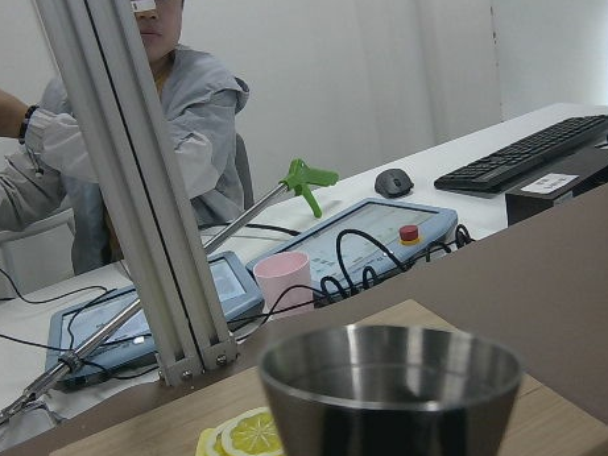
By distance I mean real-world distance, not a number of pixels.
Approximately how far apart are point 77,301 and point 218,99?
0.479 metres

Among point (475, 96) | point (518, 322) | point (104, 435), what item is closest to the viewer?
point (104, 435)

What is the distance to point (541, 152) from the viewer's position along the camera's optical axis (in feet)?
3.802

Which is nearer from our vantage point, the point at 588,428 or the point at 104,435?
the point at 588,428

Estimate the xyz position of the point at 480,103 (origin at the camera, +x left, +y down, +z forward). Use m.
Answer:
(-0.670, -0.473, 2.309)

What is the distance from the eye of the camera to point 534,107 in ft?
7.528

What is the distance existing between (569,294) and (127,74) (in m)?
0.418

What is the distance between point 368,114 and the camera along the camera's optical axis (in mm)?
2767

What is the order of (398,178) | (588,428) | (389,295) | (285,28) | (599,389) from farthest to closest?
(285,28) > (398,178) > (389,295) > (599,389) > (588,428)

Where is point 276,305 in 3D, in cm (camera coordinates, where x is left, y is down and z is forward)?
(3.6, 10.0, 79.4)

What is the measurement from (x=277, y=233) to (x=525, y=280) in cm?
60.2

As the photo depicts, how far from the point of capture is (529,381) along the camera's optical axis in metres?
0.420

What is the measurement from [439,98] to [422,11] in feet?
1.121

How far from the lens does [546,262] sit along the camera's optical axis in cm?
60.8

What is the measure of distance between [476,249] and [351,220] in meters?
0.405

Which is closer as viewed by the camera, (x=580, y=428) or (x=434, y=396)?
(x=434, y=396)

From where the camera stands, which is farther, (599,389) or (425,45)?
(425,45)

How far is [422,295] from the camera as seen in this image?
1.968ft

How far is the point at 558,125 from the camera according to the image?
1.314 meters

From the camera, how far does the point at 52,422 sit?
68.4 cm

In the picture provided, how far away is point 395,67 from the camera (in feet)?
8.592

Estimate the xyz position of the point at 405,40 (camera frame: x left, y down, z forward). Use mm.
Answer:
(-418, -772, 2524)

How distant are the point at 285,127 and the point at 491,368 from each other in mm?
2488
